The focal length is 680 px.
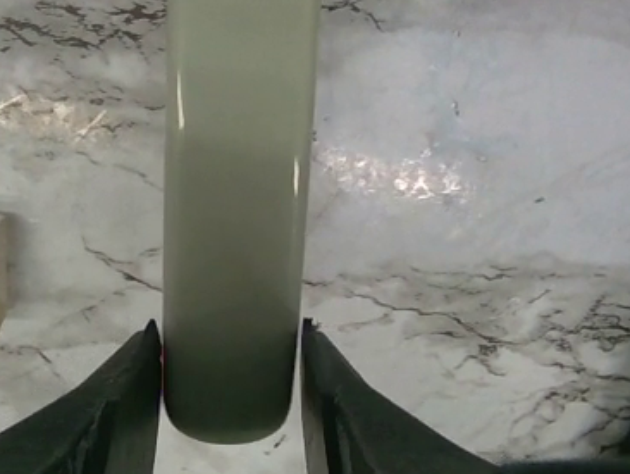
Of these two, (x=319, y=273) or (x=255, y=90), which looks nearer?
(x=255, y=90)

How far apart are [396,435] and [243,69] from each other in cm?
6.5

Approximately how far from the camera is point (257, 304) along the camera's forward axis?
12.8 centimetres

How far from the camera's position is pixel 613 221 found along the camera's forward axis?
0.193 meters

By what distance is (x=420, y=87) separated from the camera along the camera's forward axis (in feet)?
0.557

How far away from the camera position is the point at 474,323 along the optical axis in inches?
8.00

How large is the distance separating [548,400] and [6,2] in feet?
0.631

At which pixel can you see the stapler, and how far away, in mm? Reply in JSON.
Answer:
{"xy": [243, 150], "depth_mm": 119}

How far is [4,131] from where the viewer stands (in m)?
0.162

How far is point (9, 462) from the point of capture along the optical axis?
0.245ft

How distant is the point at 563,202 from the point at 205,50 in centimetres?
11.5

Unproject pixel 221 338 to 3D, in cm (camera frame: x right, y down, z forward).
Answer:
(-1.8, 1.9, 12.8)

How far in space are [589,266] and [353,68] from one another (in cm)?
9.1

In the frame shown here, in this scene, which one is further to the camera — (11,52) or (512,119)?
(512,119)

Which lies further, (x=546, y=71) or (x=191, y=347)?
(x=546, y=71)

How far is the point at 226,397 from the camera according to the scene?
0.435ft

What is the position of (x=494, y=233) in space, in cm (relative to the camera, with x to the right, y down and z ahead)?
(4.9, -0.1, 19.1)

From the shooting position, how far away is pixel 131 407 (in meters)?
0.109
